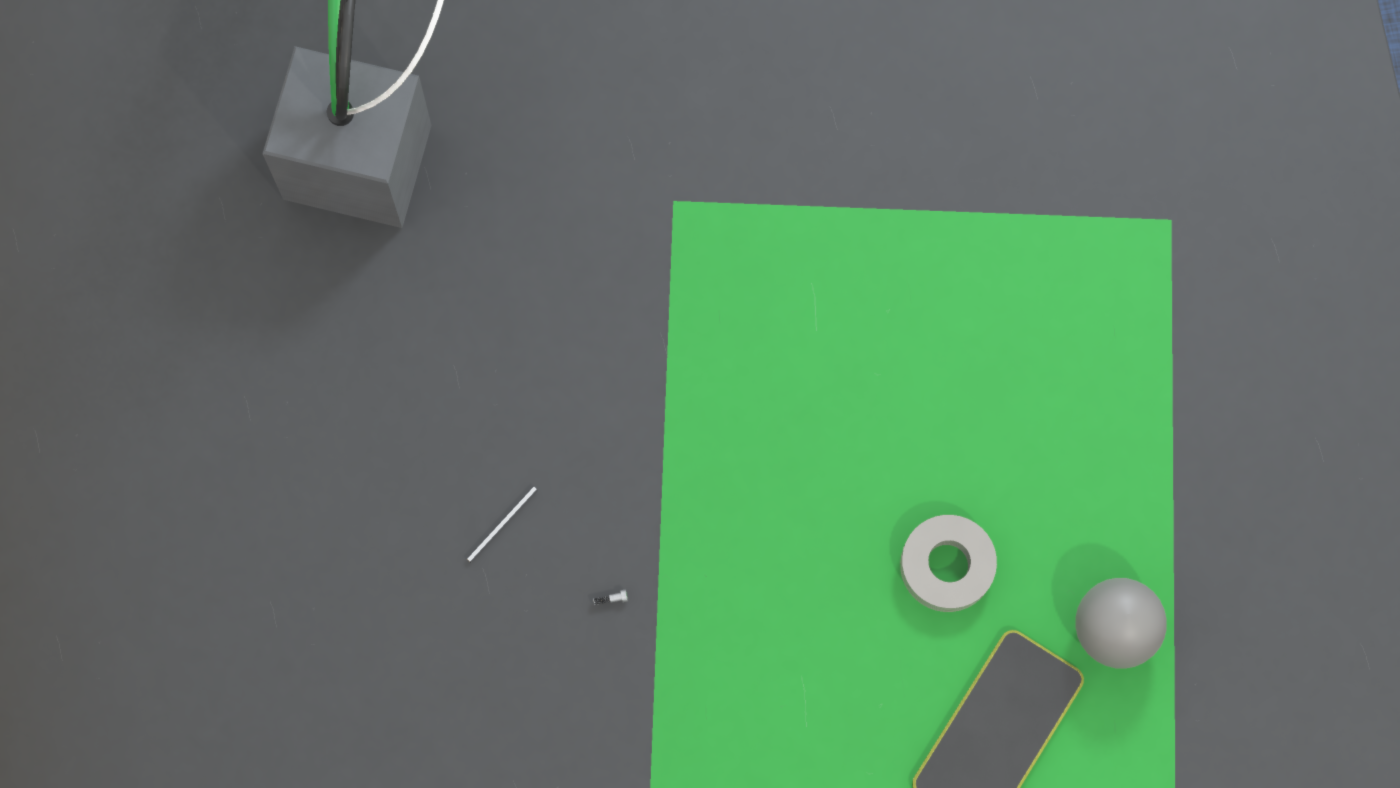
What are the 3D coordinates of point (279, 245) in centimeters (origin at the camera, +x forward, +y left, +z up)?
(206.3, 32.5, 11.5)

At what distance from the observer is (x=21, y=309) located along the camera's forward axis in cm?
204.9

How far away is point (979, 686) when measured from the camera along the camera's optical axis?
1982 millimetres

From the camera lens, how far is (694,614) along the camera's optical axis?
200.0 centimetres

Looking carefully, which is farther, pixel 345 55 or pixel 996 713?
pixel 996 713

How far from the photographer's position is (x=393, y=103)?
6.467 feet

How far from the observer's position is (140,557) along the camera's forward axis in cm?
200.5

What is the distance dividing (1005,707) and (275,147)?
0.679 metres

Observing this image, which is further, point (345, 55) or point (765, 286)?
point (765, 286)

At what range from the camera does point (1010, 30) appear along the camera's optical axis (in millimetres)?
2113

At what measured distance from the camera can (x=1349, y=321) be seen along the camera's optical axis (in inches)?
81.14

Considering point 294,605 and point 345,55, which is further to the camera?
point 294,605

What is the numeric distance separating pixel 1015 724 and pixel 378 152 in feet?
2.074

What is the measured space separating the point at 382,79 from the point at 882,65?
401mm

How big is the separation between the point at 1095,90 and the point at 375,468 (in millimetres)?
636

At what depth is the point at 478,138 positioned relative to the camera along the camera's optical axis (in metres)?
2.086

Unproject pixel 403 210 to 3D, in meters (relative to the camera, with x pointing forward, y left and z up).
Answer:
(2.052, 0.228, 0.141)
